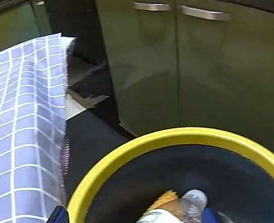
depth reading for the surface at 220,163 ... 27 centimetres.
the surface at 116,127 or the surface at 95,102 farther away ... The surface at 95,102.
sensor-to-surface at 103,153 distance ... 119 centimetres.
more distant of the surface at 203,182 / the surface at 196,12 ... The surface at 196,12.
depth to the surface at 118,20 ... 81 centimetres.
